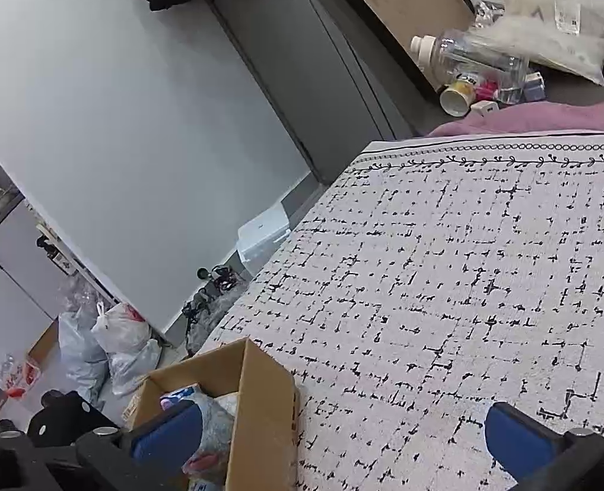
Where in the image do you see any box, and how far from the camera (in metres)? <264, 423>, 0.37 m
Give me the range from the camera to the surface at <12, 383>. A rough figure will do. Tell me briefly. 1.99 m.
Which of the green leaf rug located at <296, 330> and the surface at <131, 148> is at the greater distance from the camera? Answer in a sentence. I don't see a green leaf rug.
